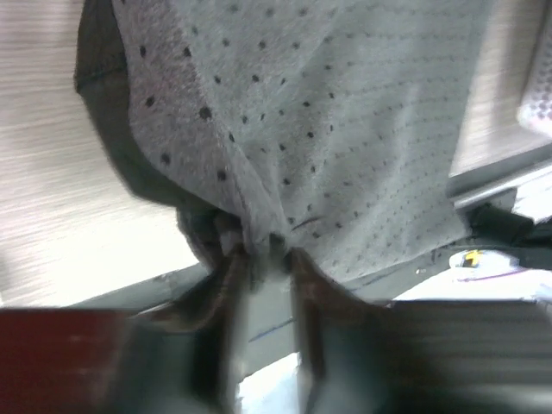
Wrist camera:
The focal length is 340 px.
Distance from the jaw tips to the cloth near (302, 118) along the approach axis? 135 millimeters from the fingertips.
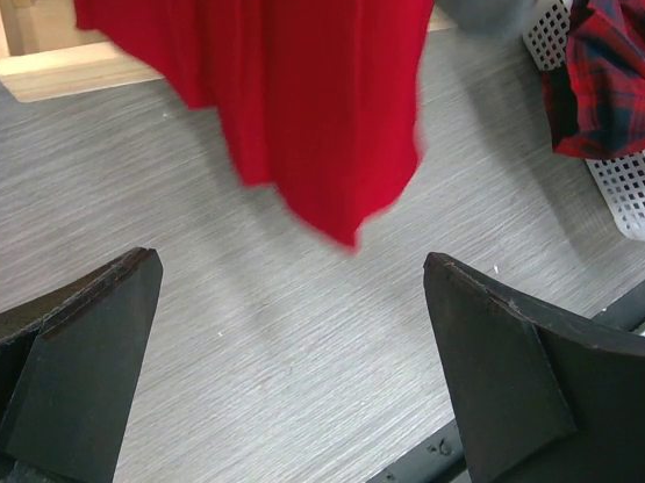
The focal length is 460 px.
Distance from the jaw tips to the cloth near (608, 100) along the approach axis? 240 millimeters from the fingertips.
